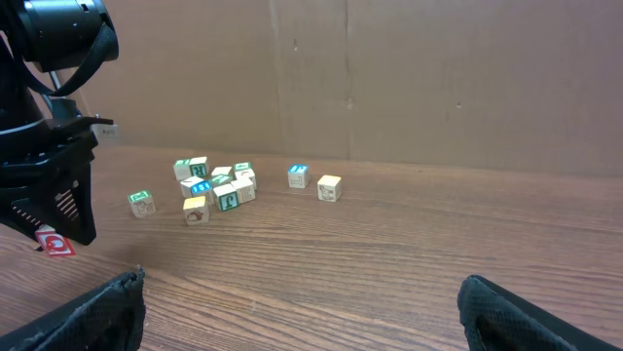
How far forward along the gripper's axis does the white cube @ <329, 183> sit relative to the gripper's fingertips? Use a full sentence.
The approach depth from the fingertips to the white cube @ <329, 183> is about 37.0 cm.
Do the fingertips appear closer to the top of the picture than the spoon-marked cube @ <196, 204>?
No.
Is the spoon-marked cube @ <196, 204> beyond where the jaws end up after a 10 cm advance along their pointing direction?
Yes.
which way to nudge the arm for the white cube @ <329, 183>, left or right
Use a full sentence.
The lateral correction needed for the white cube @ <329, 183> is to the right.
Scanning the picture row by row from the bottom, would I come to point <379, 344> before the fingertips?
Yes.
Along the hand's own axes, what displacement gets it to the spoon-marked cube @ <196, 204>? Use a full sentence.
Move 16.9 cm to the left, 16.2 cm down and 33.2 cm forward.
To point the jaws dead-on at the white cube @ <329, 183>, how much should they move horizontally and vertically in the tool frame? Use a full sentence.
Move the gripper 3.0 cm to the right and 14.6 cm down.
